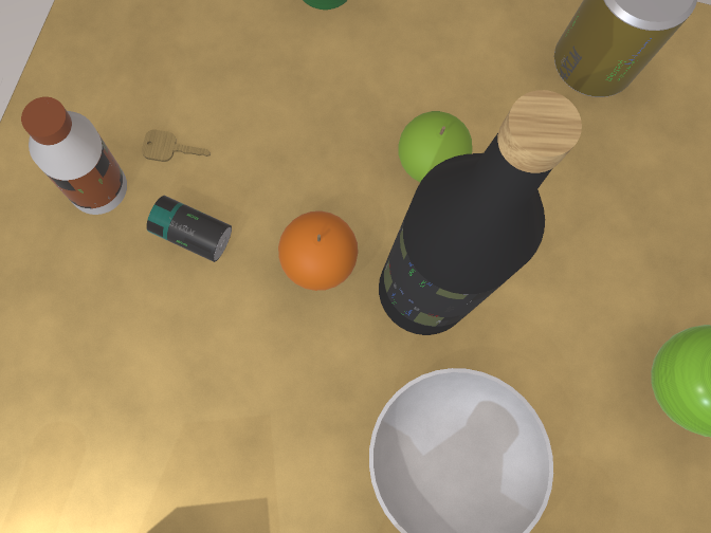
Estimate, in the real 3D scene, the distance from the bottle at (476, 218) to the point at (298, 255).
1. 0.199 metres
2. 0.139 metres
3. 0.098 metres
1
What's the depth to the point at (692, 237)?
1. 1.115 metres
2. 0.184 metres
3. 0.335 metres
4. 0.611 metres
4
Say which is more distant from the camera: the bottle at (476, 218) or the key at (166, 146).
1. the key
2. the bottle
1
